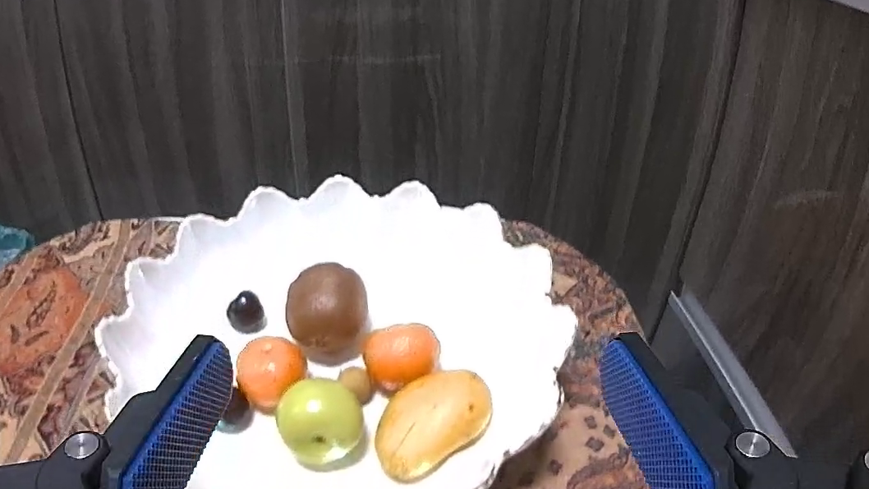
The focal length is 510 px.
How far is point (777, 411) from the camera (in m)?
0.30
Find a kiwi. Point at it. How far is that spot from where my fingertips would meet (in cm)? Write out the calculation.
Where the fingertips would meet: at (419, 336), depth ≈ 12.9 cm
Kiwi: at (327, 312), depth ≈ 30.7 cm
Ahead = object depth - fingertip depth = 30.7 - 12.9 = 17.8 cm
Right of the fingertips ≈ -5.6 cm
Down from the fingertips ≈ 3.6 cm
Distance = √(ahead² + right² + down²) = √(17.8² + (-5.6)² + 3.6²) = 19.0 cm
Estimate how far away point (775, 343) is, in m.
0.32
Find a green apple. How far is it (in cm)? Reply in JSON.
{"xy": [319, 422], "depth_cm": 23.8}
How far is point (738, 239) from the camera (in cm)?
37.4
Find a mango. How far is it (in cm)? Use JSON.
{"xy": [434, 424], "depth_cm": 24.3}
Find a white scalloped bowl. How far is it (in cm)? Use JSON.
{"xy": [489, 272], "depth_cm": 34.7}
